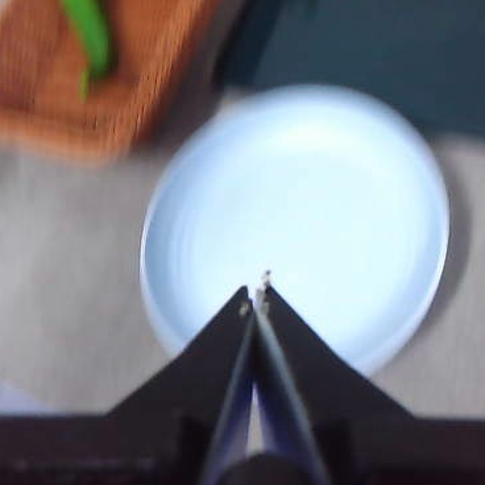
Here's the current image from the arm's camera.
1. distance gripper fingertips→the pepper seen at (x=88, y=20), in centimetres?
Measured from the fingertips, the pepper seen at (x=88, y=20) is 41.3cm away.
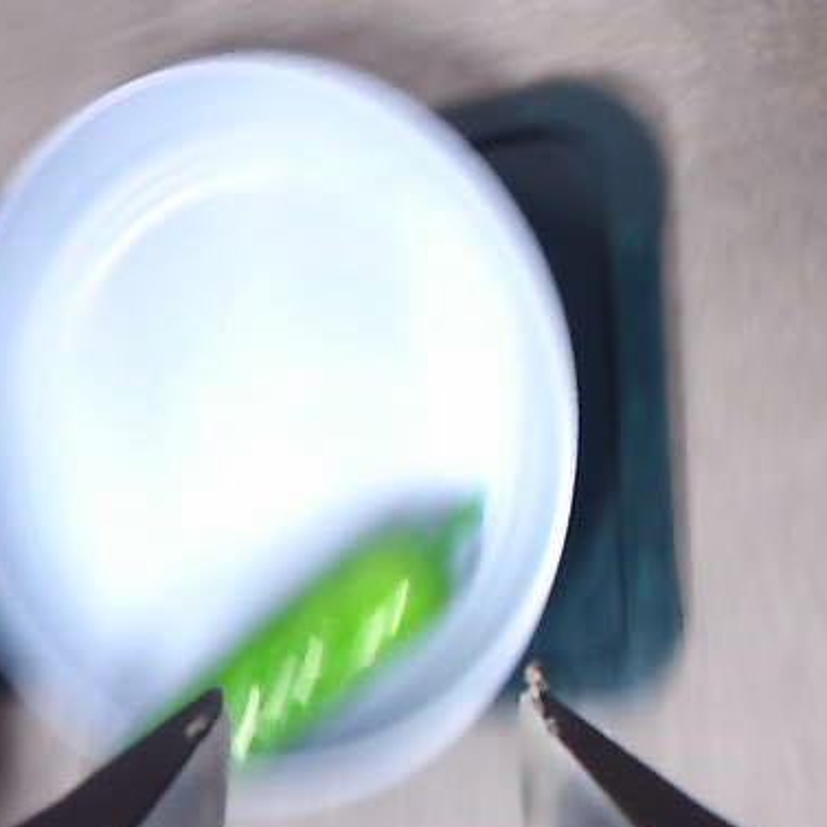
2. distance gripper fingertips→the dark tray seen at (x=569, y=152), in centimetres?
Measured from the fingertips, the dark tray seen at (x=569, y=152) is 16.5cm away.
